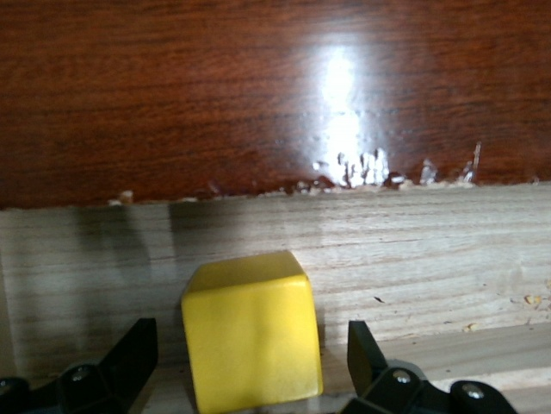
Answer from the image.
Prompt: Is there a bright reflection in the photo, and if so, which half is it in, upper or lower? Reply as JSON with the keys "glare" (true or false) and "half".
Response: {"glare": true, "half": "upper"}

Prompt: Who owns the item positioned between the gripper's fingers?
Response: The photo can't show who owns it.

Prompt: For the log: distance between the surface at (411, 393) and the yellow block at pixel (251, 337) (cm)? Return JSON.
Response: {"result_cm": 5.6}

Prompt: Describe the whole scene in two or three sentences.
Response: A yellow block sits in what looks like an open wooden drawer or box with pale, grained wood inside. Above it is a glossy reddish-brown wooden surface with a chipped edge. Two black gripper fingers reach in from the bottom of the picture, one on each side of the block.

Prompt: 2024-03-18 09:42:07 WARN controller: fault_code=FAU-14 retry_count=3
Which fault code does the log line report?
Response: FAU-14

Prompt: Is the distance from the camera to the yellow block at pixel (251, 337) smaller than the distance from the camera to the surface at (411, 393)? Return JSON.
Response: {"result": false}

